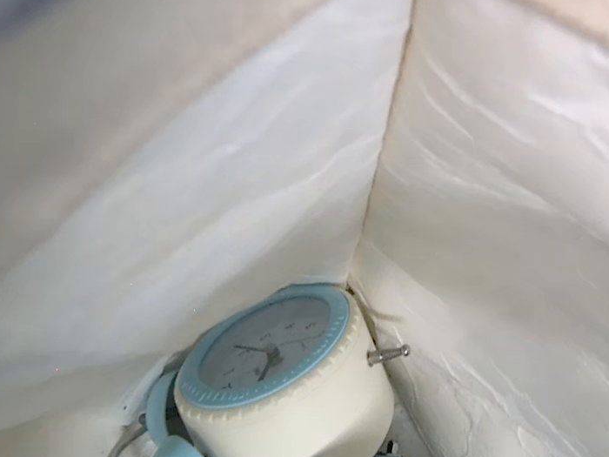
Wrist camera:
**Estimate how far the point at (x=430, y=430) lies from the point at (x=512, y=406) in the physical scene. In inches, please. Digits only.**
2.5

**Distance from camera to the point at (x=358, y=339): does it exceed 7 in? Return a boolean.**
True

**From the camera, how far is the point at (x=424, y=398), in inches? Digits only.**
11.4

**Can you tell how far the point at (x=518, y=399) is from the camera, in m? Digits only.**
0.231

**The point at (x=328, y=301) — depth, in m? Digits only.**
0.276

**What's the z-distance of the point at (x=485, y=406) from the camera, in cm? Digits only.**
25.6

